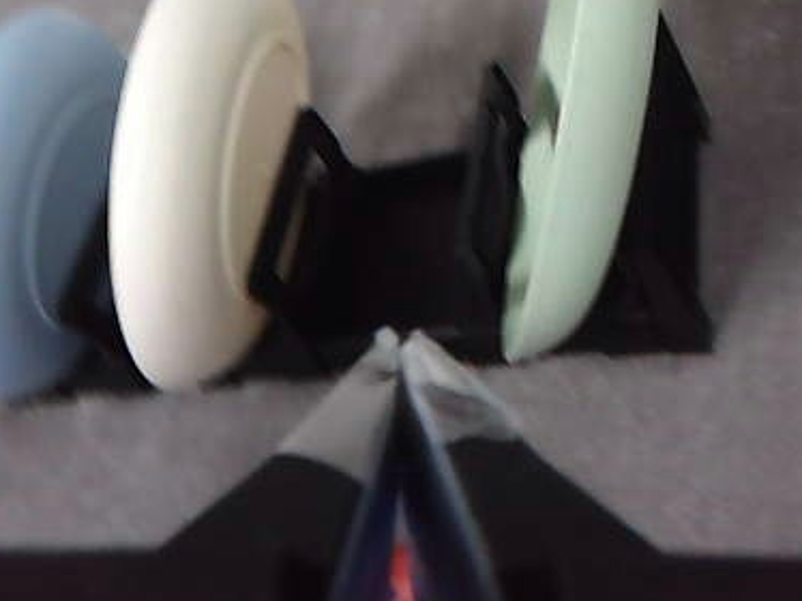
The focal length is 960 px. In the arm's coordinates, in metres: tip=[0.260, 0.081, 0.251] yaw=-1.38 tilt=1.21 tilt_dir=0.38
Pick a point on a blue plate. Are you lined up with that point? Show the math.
Blue plate: at (16, 170)
Where the gripper would land if it went straight down: below the image
Error right in the image ≈ -0.239 m
Error up in the image ≈ 0.236 m
Image right, in the arm's axes = (cos(yaw), sin(yaw)) = (cos(-1.38), sin(-1.38)) = (0.190, -0.982)
Image up, in the arm's axes = (-sin(yaw), cos(yaw)) = (0.982, 0.190)
Move = error right × image right + error up × image up = -0.239 × (0.190, -0.982) + 0.236 × (0.982, 0.190) = (0.186, 0.280) m
New position = tip + move = (0.260, 0.081) + (0.186, 0.280) = (0.446, 0.361) m
Length of the move = √(0.186² + 0.280²) = 0.336 m
Lined up (within 0.02 m)? 0.336 ≥ 0.02, so no
